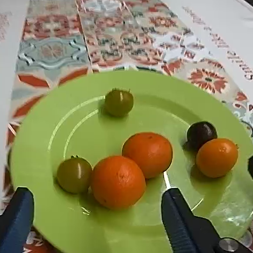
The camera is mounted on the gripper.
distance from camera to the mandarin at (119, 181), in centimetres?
I'd say 17.9 cm.

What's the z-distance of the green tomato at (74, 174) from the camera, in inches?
Somewhere near 7.7 in.

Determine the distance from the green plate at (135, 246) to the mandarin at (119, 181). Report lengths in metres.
The distance is about 0.047 m.

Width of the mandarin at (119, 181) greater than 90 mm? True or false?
false

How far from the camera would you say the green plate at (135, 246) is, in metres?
Looks like 0.168 m.

